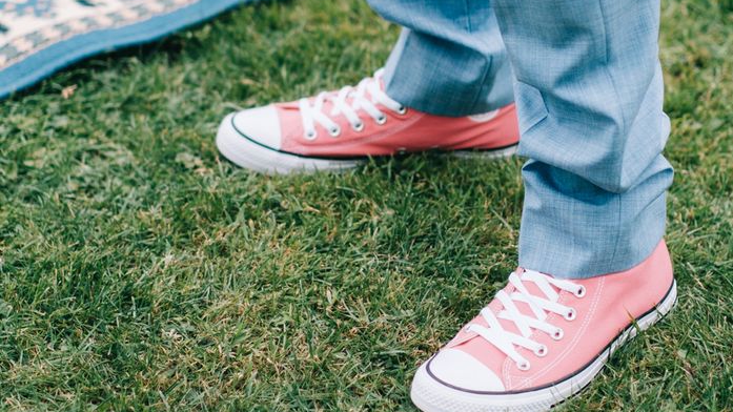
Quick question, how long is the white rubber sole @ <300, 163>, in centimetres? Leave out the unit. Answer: 28.1
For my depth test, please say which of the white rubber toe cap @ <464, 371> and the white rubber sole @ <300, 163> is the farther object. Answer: white rubber sole
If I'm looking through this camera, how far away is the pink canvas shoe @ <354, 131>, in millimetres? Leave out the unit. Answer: 1279
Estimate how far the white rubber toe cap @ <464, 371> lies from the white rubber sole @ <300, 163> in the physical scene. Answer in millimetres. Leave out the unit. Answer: 334
